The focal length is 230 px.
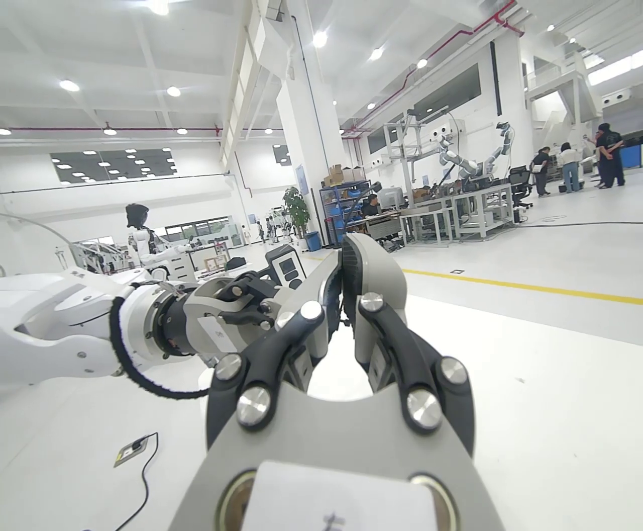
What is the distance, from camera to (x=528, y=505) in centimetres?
20.9

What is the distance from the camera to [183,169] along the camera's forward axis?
650.6 centimetres

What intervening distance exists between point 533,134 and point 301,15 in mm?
5368

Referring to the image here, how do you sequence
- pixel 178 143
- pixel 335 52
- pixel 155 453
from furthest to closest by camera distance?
pixel 178 143, pixel 335 52, pixel 155 453

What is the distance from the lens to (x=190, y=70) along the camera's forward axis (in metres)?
4.69

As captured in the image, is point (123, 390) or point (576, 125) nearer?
point (123, 390)

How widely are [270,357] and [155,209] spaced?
8047 millimetres

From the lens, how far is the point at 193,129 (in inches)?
257.38

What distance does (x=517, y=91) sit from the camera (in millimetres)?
4854

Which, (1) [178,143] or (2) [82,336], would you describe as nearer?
(2) [82,336]

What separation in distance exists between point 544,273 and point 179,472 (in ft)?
9.60

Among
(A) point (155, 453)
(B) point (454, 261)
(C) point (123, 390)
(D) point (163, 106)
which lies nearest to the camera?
(A) point (155, 453)

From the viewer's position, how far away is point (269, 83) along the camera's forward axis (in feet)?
16.95

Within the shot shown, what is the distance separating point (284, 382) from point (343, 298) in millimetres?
57

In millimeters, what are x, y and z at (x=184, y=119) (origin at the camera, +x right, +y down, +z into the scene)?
(-4328, -3562, 6193)

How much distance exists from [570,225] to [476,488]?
4.46 m

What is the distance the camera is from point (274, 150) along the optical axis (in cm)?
698.2

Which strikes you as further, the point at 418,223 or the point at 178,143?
the point at 178,143

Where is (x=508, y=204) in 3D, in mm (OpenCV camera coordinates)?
(2875, -756, 3821)

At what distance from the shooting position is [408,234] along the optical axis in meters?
4.23

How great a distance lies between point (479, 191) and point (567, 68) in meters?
4.53

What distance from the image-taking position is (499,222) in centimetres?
362.1

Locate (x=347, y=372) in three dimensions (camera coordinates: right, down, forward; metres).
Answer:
(0.014, 0.242, 0.436)
